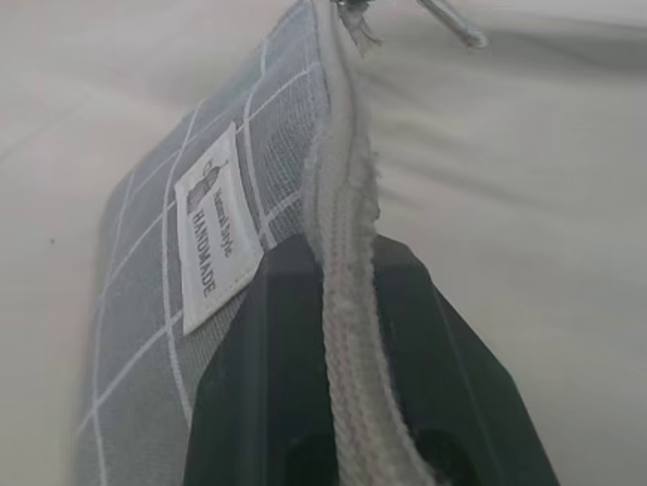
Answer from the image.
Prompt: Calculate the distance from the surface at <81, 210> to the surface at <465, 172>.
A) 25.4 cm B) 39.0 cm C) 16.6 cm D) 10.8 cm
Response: C)

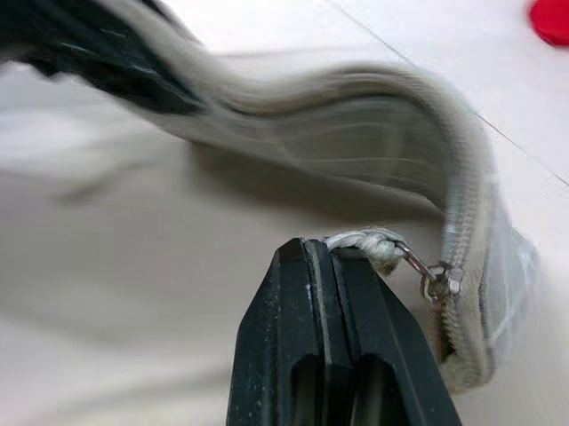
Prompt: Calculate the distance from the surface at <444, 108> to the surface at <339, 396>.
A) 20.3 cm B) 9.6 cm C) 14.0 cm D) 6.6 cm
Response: D)

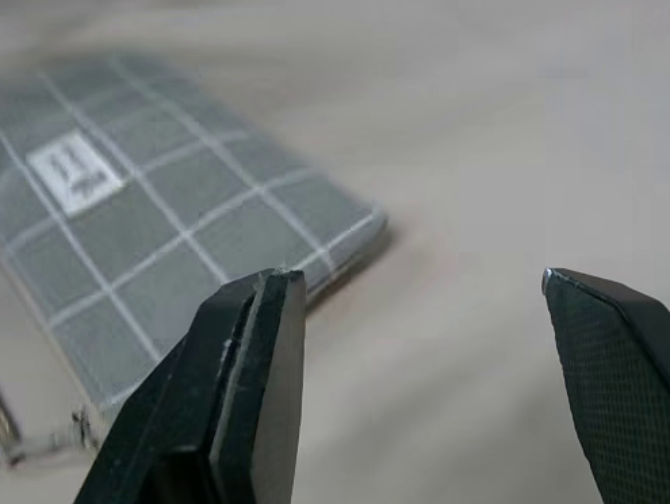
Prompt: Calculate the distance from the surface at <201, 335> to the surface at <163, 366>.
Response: 0.6 cm.

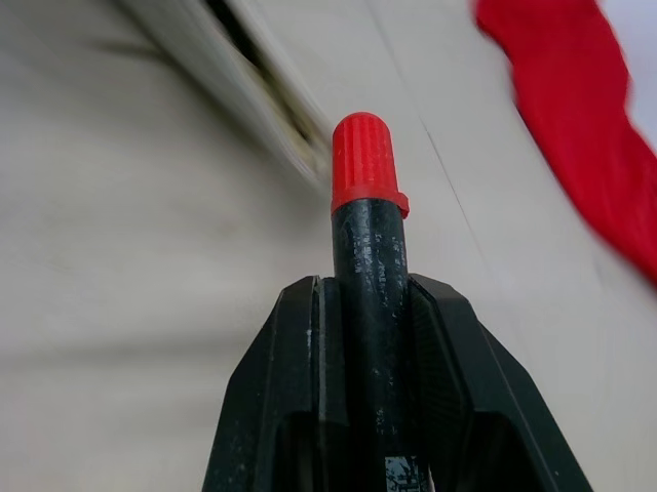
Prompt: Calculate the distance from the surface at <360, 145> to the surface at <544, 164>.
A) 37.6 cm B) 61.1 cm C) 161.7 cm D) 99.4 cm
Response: A)

